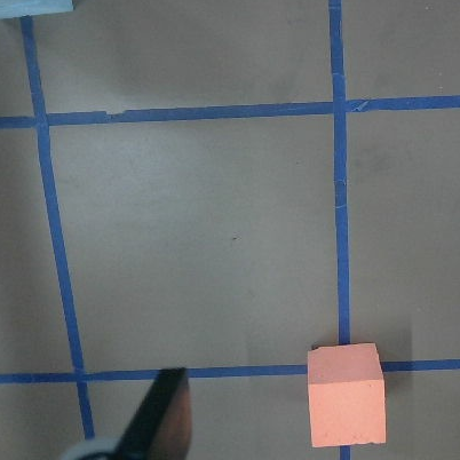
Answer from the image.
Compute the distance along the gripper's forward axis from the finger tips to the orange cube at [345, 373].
26.7 centimetres
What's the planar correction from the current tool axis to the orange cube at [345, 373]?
Right: 1.8 centimetres, then down: 12.8 centimetres
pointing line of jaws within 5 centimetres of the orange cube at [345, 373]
No
